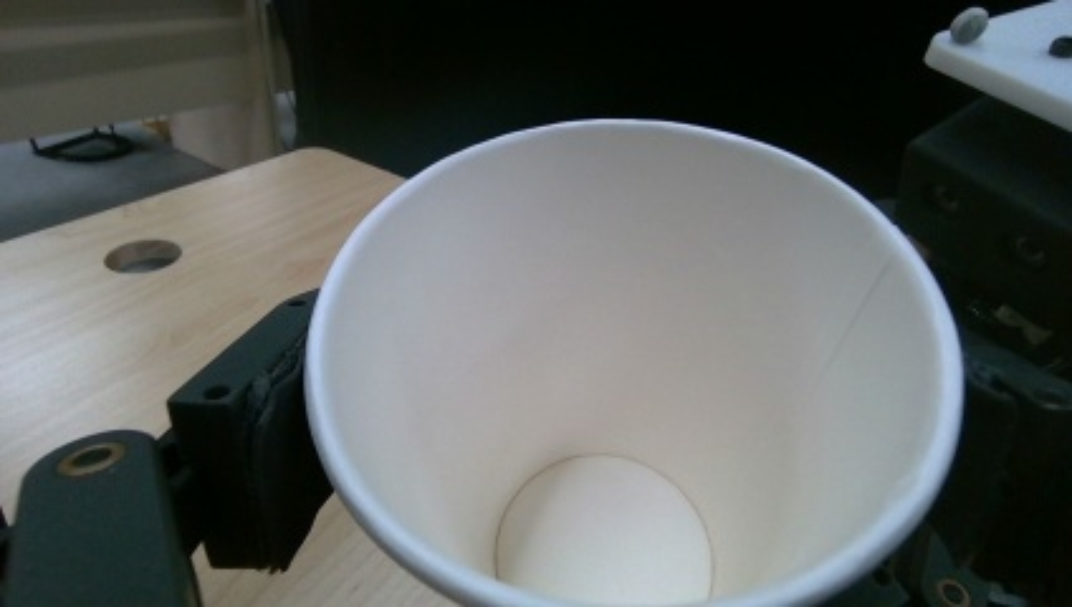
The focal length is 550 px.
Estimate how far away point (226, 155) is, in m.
1.878
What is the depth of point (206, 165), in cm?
194.9
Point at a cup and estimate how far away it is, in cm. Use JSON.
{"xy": [635, 380], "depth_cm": 12.4}
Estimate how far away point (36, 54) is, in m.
1.217
